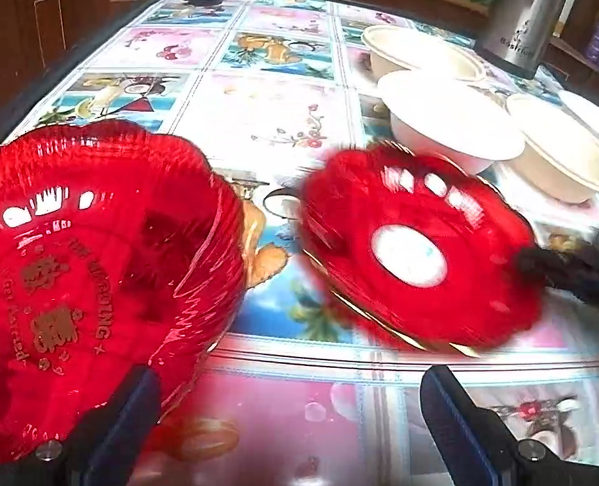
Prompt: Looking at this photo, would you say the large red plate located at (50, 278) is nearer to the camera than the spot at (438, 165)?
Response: Yes

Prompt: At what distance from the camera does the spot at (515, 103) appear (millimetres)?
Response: 352 mm

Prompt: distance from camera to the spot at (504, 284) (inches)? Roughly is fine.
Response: 9 in

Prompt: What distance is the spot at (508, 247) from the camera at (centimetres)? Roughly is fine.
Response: 24 cm

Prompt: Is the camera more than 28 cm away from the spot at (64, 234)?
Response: No

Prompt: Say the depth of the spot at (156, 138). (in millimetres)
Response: 207 mm

